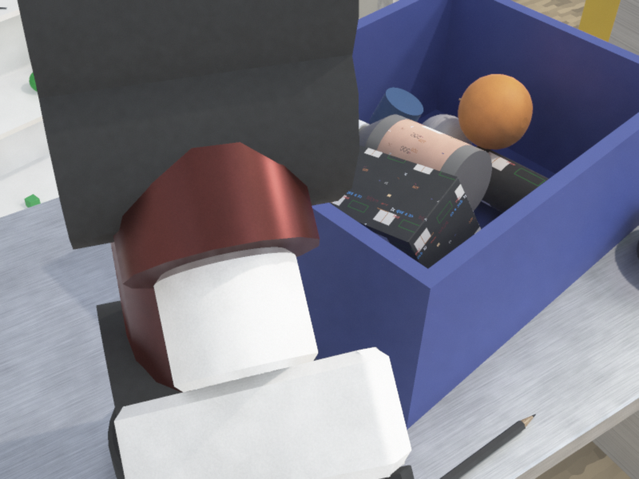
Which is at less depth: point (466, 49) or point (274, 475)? Of point (466, 49) and point (274, 475), the lower depth value goes to point (274, 475).
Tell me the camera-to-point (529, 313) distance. Seen from the camera, point (529, 313) lies at a depth of 790 millimetres.
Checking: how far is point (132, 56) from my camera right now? Looking through the camera, point (132, 56) is about 284 millimetres away.
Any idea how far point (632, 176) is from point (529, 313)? The actual distance between point (632, 176) and point (529, 313) is close to 164 millimetres.
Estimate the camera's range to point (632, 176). The z-distance from the camera to point (632, 176) is 804 millimetres.
